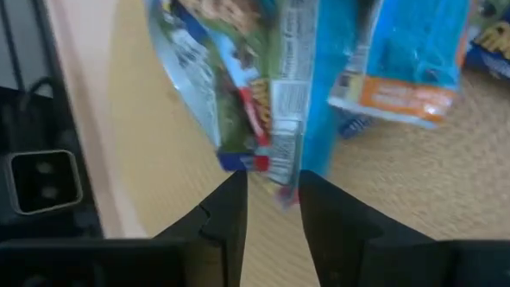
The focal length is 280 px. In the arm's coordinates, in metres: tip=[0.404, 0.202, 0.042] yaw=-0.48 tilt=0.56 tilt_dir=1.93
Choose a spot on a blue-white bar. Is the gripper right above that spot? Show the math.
Blue-white bar: at (282, 161)
Going straight down, the gripper lands at: (281, 178)
Error right in the image ≈ 0.000 m
Error up in the image ≈ 0.007 m
Image right, in the arm's axes = (cos(yaw), sin(yaw)) = (cos(-0.48), sin(-0.48)) = (0.887, -0.462)
Image up, in the arm's axes = (-sin(yaw), cos(yaw)) = (0.462, 0.887)
Move = error right × image right + error up × image up = 0.000 × (0.887, -0.462) + 0.007 × (0.462, 0.887) = (0.003, 0.006) m
Goal = tip + move = (0.404, 0.202) + (0.003, 0.006) = (0.407, 0.208) m
Distance to move = √(0.003² + 0.006²) = 0.007 m
Lined up (within 0.02 m)? 0.007 < 0.02, so yes
